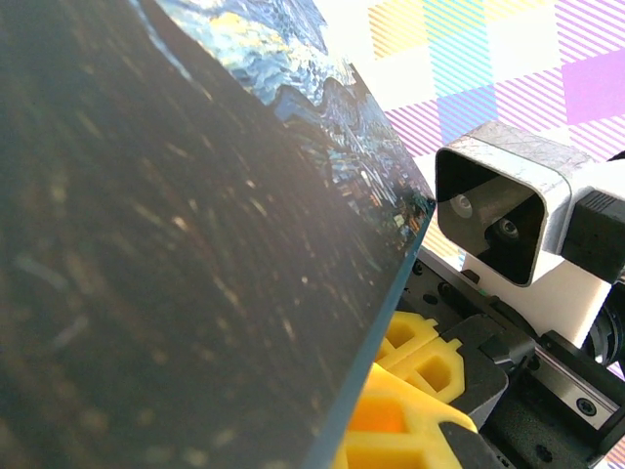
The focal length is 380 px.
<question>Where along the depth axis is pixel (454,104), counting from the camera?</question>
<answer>61.4 centimeters.</answer>
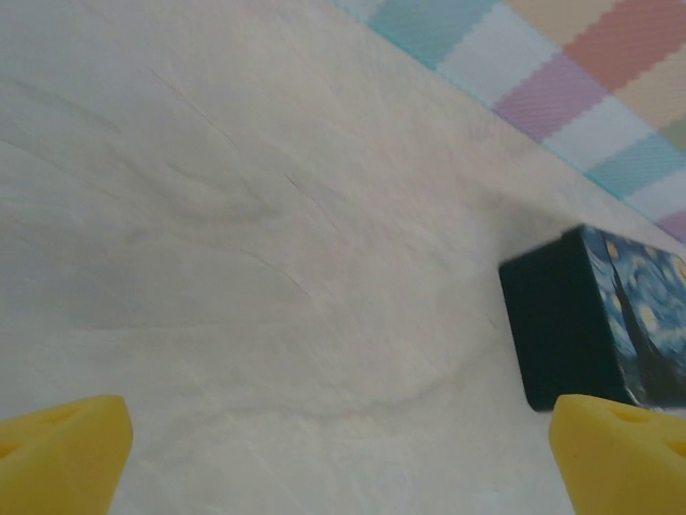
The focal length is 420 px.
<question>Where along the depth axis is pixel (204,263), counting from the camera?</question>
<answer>22.3 centimeters.</answer>
